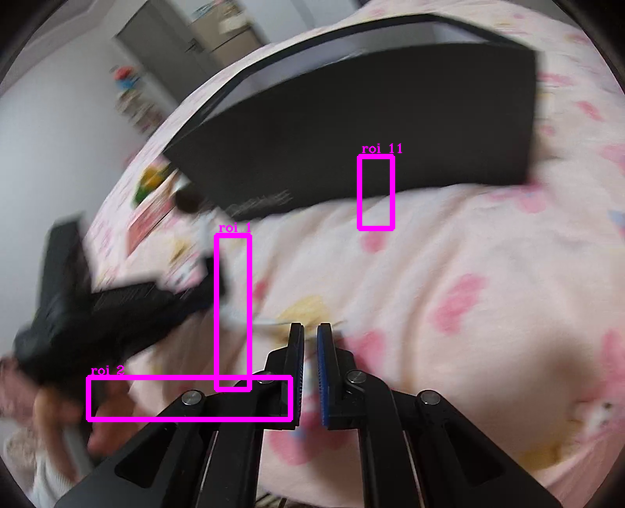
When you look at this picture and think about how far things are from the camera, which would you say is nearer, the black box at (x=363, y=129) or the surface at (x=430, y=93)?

The surface at (x=430, y=93)

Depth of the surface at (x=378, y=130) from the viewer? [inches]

5 inches

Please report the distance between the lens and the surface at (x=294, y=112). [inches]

5 inches

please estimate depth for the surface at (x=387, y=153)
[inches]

6 inches

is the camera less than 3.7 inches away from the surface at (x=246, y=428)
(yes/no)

Yes

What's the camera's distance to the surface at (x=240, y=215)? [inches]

9 inches

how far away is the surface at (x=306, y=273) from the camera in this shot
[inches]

6 inches

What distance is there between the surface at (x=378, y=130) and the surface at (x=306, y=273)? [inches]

4 inches

